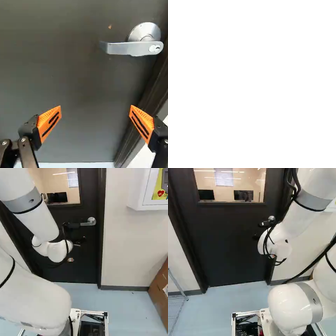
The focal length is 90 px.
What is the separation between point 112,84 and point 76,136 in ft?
1.36

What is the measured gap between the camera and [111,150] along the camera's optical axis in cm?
65.4

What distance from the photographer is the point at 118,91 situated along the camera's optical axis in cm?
34.1

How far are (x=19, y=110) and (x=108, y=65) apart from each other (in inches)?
17.32

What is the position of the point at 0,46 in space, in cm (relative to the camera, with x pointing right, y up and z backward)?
(-23.5, 10.7, -28.6)

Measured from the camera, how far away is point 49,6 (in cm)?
22.5

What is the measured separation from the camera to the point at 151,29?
0.702ft

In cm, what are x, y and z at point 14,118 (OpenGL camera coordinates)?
(-34.3, -17.0, -48.1)

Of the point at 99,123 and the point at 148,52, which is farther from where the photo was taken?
the point at 99,123

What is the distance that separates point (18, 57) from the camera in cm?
30.0

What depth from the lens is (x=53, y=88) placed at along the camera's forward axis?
0.36m

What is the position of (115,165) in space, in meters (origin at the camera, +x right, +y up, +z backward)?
(0.273, -0.716, -0.749)

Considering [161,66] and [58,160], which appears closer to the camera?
[161,66]

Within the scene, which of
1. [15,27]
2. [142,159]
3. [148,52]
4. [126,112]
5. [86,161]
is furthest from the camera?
[86,161]

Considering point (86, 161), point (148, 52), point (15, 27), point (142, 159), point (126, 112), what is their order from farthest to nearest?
point (86, 161) → point (142, 159) → point (126, 112) → point (15, 27) → point (148, 52)

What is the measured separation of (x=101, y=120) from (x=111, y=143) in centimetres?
27.1

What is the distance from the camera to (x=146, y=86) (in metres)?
0.32

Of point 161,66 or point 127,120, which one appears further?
point 127,120

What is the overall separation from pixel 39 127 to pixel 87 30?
0.783 ft

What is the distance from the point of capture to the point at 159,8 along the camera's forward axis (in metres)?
0.20

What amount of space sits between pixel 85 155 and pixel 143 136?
2.598ft

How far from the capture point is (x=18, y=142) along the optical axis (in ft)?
0.34

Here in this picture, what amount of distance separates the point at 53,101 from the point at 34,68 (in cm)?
15.0
